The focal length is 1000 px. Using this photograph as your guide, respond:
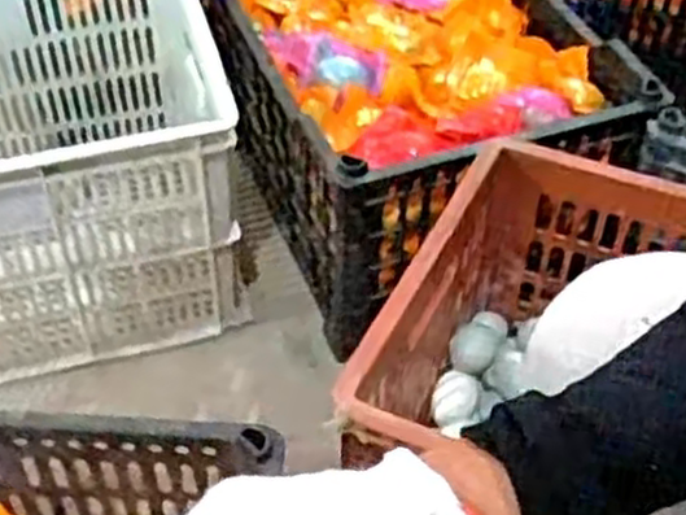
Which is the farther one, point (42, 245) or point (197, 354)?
point (197, 354)

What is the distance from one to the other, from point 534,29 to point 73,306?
53.4 centimetres

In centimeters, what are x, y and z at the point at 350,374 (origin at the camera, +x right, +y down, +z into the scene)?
(0.5, 7.7, 65.8)

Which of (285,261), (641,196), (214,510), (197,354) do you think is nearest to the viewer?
(214,510)

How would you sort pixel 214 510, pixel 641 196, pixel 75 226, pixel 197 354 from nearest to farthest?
pixel 214 510 < pixel 641 196 < pixel 75 226 < pixel 197 354

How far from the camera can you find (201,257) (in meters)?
0.946

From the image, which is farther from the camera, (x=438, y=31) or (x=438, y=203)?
(x=438, y=31)

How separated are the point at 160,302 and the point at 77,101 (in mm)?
284

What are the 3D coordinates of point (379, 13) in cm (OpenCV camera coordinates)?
(3.6, -24.8, 103.9)

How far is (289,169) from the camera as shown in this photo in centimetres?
99.9

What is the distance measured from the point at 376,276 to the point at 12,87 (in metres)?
0.465

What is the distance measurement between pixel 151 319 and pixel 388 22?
382 mm

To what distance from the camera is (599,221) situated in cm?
82.3

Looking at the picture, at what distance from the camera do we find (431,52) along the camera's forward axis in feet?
3.257

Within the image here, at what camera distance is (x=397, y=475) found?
0.342 meters

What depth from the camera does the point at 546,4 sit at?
3.350 ft

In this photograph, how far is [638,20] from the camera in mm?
1193

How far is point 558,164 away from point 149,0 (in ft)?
1.601

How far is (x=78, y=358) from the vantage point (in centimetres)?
96.5

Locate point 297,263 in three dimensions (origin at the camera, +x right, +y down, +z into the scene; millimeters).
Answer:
(-49, 7, 1068)

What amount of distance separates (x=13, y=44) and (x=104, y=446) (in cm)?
55.4

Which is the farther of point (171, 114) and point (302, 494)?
point (171, 114)

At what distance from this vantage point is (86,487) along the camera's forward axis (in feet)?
2.250
